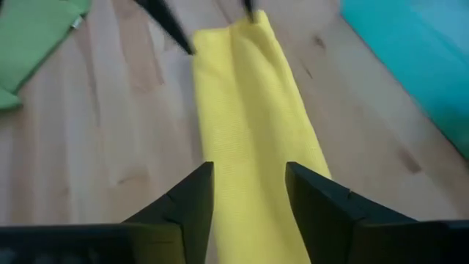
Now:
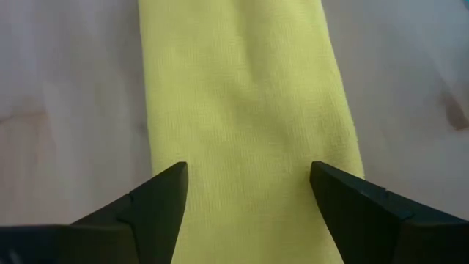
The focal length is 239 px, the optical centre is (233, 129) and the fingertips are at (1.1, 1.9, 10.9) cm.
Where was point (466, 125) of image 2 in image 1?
[419, 169]
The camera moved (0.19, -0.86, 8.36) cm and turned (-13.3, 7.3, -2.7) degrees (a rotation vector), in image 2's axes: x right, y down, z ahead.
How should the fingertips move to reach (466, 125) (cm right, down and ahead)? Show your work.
In image 1: (419, 169)
Lens distortion: small
Corrected for the turn = (419, 169) rotated by (13.3, -7.3, 2.7) degrees = (371, 119)
Disparity in x = 371 - 466 = -95 px
Pixels from centre = 371 - 233 = 138 px
Depth = (focal length × move right - pixels from centre × move ahead) / disparity = (239 × 0.19 - 138 × 8.36) / (-95) = (45.41 - 1153.68) / (-95) = -1108.27 / (-95) = 11.7 cm
Right of the camera ≈ 11.6 cm
Down from the camera ≈ -0.2 cm
Offset = (right, down, depth) - fingertips = (11.6, -0.2, 11.7) - (1.1, 1.9, 10.9) = (10.5, -2.1, 0.8) cm
Between the fingers? no
